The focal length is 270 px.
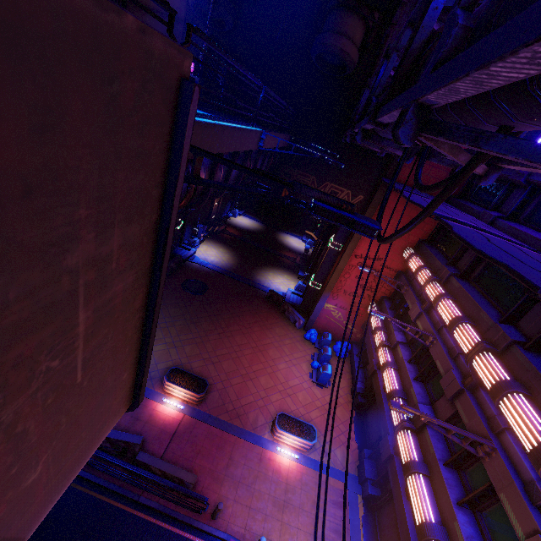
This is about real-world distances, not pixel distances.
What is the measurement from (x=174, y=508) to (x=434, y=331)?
43.2 ft

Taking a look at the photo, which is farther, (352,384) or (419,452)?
(352,384)

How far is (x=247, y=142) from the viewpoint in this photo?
8.60 meters

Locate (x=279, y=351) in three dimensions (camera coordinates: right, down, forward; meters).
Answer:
(0.63, 5.74, 19.22)

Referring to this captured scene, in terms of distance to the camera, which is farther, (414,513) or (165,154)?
(414,513)

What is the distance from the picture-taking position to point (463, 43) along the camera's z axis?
2.27m

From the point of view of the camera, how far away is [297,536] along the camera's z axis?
35.6 ft

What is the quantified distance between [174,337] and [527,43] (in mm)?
18278

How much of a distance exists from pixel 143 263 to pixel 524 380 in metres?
10.7

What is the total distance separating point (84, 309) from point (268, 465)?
14.5 meters

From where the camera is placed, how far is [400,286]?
17.8 m

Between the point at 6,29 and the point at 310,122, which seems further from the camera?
the point at 310,122

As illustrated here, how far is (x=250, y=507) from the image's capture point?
36.5 ft

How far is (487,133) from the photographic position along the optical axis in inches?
85.5

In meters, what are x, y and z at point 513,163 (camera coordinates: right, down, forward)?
(3.42, -1.50, 3.80)

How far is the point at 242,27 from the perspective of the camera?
16688mm

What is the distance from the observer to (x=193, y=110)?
4.48ft

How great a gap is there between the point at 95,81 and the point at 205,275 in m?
23.8

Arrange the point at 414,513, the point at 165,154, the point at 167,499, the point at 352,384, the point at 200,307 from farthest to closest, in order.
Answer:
the point at 200,307
the point at 352,384
the point at 167,499
the point at 414,513
the point at 165,154

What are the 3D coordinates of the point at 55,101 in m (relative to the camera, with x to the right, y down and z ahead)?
(-0.61, -0.48, 0.77)

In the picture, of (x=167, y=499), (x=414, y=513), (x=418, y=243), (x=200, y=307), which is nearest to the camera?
(x=414, y=513)

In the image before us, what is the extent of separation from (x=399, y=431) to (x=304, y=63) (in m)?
20.6

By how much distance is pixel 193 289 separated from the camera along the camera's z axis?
21672 mm
